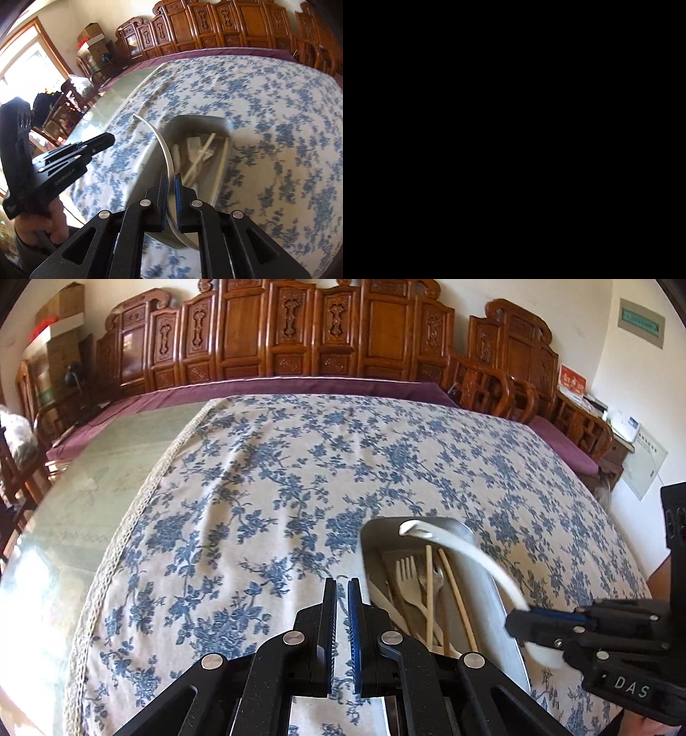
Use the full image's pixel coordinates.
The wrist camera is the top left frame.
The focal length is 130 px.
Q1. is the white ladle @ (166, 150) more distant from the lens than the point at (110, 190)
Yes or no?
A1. no

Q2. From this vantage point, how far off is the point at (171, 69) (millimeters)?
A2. 551 mm

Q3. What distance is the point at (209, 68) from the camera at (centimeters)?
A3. 44.4 cm

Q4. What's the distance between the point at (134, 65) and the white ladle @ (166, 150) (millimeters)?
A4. 1694 mm

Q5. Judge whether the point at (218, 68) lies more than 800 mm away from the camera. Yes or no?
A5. no

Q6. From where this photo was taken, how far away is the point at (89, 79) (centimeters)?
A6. 141.4 cm

